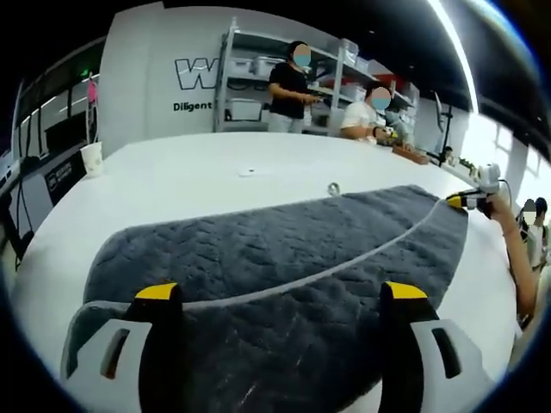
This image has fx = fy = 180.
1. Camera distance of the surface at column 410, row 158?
103.0 centimetres
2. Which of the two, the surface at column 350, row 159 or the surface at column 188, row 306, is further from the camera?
the surface at column 350, row 159
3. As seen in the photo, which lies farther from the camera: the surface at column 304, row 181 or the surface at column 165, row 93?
the surface at column 165, row 93
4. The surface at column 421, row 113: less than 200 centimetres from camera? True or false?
false
